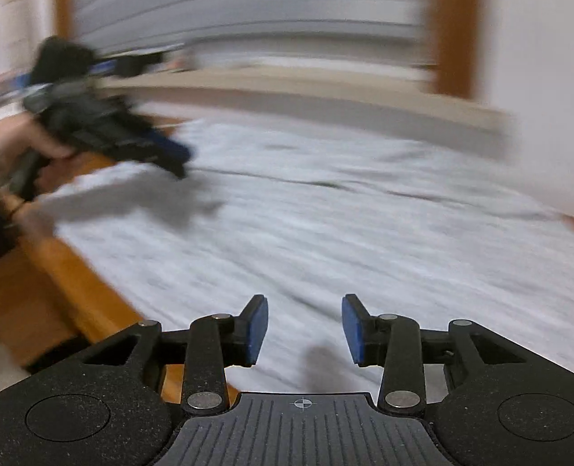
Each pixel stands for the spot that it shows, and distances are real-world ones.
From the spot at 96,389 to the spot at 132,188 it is 41.6 cm.
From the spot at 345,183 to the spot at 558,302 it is 27.3 cm.
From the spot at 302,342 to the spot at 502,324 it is 14.6 cm.
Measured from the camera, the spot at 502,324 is 20.1 cm away.
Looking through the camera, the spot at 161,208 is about 37.1 cm away.
